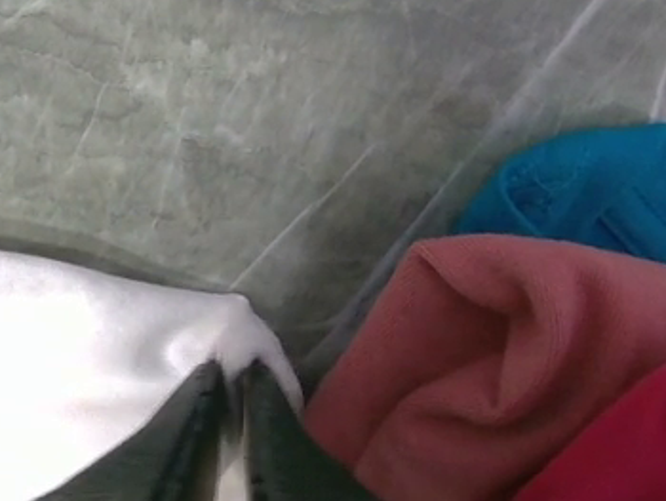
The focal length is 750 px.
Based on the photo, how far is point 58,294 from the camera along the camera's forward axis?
133 mm

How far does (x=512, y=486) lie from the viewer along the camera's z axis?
12.0cm

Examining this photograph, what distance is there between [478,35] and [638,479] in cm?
7.9

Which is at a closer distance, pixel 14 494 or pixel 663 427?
pixel 663 427

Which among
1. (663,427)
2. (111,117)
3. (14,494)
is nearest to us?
(663,427)

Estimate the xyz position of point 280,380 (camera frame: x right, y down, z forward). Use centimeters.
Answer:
(-1.1, 2.6, 14.7)

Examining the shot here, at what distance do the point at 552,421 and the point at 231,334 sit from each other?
0.201 feet

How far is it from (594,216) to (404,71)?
0.161 feet

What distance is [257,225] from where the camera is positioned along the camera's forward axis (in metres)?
0.144

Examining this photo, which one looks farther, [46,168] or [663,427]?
[46,168]

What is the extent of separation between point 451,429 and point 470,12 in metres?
0.073

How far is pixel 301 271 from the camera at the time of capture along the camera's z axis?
151 mm

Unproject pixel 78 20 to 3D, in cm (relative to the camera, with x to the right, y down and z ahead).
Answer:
(-4.1, -3.7, 11.9)

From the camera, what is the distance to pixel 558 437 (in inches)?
4.53

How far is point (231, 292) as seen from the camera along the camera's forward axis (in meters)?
0.149

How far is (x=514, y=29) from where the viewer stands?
0.140m

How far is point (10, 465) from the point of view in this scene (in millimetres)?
145

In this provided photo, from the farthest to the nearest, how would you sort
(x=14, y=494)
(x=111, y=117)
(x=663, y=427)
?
(x=14, y=494) > (x=111, y=117) > (x=663, y=427)

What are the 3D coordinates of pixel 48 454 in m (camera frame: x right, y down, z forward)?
(-0.058, 0.041, 0.145)

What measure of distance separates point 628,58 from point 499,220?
0.132 feet

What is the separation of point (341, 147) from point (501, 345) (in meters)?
0.046

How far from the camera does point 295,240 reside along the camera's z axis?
0.148m
